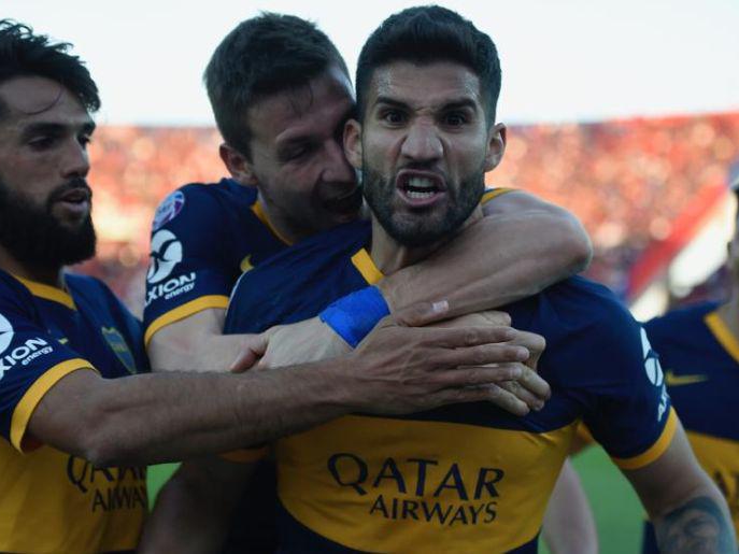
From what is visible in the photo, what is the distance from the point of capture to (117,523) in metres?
2.93

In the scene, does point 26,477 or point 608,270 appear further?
point 608,270

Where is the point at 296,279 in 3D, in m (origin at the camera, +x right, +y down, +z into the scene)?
(-0.18, 0.01, 2.62)

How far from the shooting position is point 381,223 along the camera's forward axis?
2.46 m

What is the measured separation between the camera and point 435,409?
2394 mm

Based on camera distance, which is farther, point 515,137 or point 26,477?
point 515,137

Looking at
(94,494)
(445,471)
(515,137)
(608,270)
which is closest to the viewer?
(445,471)

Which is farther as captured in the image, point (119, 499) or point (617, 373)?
point (119, 499)

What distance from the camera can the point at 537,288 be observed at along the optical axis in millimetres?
2464

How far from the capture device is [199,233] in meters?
3.04

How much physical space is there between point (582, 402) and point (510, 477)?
0.81 feet

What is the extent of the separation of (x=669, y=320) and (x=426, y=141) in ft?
8.58

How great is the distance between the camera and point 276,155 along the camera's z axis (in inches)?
118

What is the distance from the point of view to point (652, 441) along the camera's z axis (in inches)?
99.8

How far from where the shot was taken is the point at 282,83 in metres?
2.98

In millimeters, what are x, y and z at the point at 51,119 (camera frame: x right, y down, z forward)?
(-961, -474, 3187)

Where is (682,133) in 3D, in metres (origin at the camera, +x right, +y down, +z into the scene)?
(7.17, -3.28, 24.06)

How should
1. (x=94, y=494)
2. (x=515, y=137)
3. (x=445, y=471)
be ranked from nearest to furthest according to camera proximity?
1. (x=445, y=471)
2. (x=94, y=494)
3. (x=515, y=137)

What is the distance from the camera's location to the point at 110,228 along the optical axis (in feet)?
79.4

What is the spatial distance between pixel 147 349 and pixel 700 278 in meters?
17.1

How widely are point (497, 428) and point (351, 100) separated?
109 cm

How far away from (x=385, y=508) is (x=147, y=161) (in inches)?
962

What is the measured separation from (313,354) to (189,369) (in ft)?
1.35
